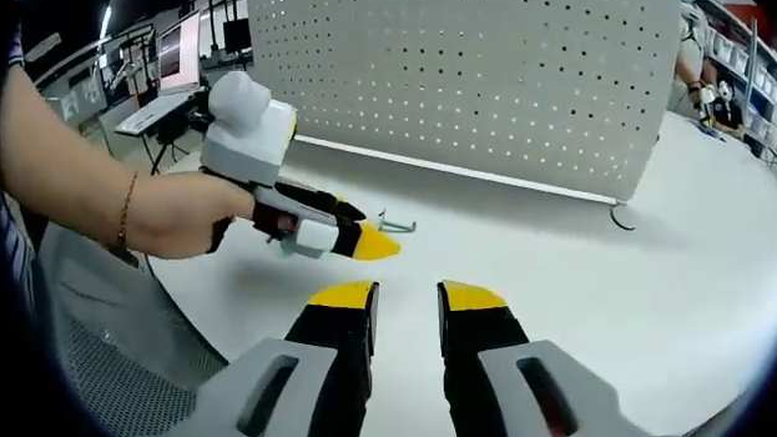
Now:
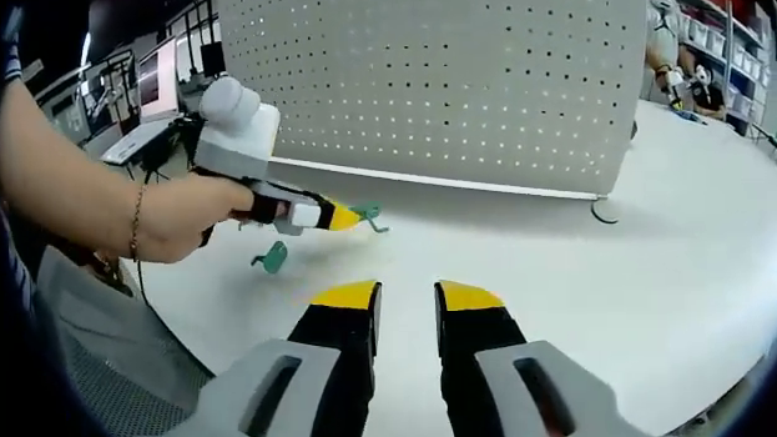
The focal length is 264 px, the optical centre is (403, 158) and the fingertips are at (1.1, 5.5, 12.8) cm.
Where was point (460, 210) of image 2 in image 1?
[481, 202]
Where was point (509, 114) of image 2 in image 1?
[539, 110]
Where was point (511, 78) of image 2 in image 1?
[544, 73]
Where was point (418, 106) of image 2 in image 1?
[449, 94]
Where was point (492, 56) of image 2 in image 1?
[526, 50]
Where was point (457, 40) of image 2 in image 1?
[491, 31]
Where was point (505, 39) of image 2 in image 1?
[541, 34]
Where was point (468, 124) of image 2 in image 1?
[498, 116]
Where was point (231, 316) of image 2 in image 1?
[234, 304]
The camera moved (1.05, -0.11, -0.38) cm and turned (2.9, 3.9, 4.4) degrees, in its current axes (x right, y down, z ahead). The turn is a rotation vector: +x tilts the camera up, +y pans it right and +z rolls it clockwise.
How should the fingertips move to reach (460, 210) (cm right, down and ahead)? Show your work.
In image 1: (481, 202)
Lens distortion: small
With the camera's turn undone = (481, 202) rotated by (-2.9, -3.9, -4.4) degrees = (466, 210)
Parallax in x = 466 - 460 = 6 px, too small to triangulate
Estimated depth ~ 34.6 cm
Right of the camera ~ 7.7 cm
Down from the camera ~ 7.0 cm
Offset = (right, down, depth) - fingertips = (7.7, 7.0, 34.6) - (1.1, 5.5, 12.8) = (6.6, 1.5, 21.8) cm
If I closed now, would that point be between the fingertips? no
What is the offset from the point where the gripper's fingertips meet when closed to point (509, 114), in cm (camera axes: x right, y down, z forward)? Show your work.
In image 1: (539, 110)
Lens distortion: too large to triangulate
Estimated depth ~ 31.8 cm
Right of the camera ~ 13.6 cm
Down from the camera ~ -5.7 cm
Offset = (right, down, depth) - fingertips = (13.6, -5.7, 31.8) - (1.1, 5.5, 12.8) = (12.5, -11.2, 19.0) cm
If I closed now, would that point be between the fingertips? no
